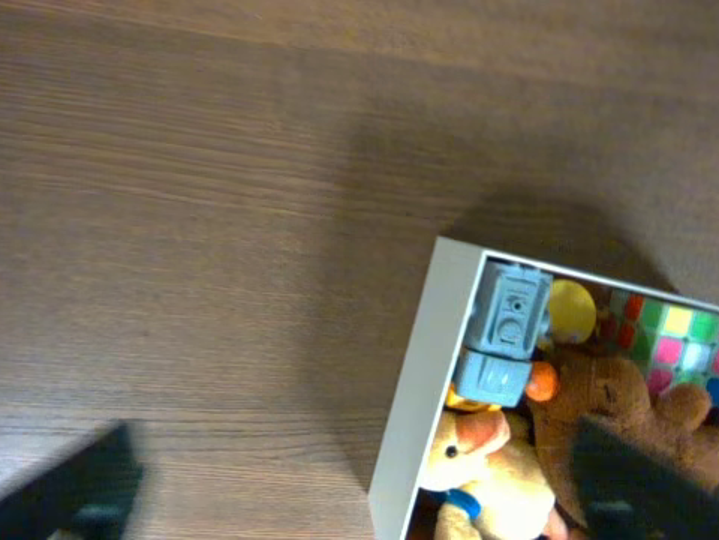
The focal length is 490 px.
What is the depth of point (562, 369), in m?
0.292
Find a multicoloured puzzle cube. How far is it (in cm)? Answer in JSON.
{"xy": [682, 342], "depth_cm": 28.8}
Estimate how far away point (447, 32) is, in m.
0.310
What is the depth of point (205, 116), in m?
0.305
